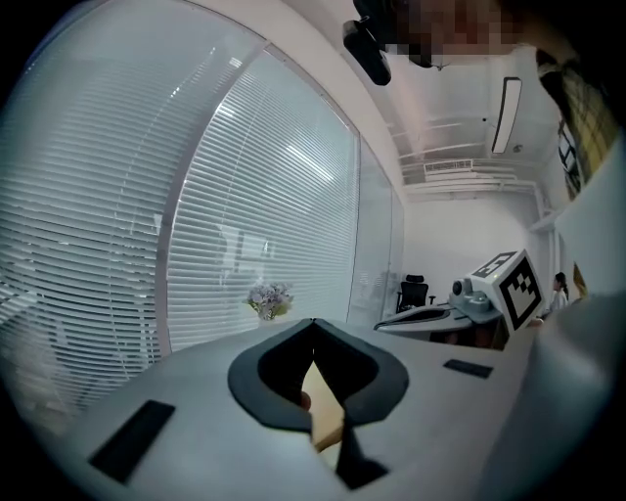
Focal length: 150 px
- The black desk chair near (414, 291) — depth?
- about 226.2 cm
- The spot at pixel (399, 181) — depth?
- about 228.6 cm
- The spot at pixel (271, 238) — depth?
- about 58.8 cm
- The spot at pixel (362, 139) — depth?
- about 121.0 cm
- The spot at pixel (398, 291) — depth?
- about 244.8 cm
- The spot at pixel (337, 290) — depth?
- about 96.3 cm
